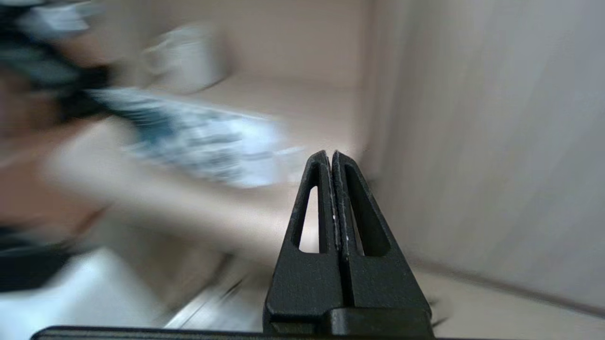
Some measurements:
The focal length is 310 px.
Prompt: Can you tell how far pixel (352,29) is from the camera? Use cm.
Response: 54.9 cm

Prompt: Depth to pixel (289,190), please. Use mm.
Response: 428 mm

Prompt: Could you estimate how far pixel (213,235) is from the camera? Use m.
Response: 0.430 m

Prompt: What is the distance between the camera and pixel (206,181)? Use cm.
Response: 44.9 cm

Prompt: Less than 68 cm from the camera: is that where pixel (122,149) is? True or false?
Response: true

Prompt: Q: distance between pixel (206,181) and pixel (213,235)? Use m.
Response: 0.079 m

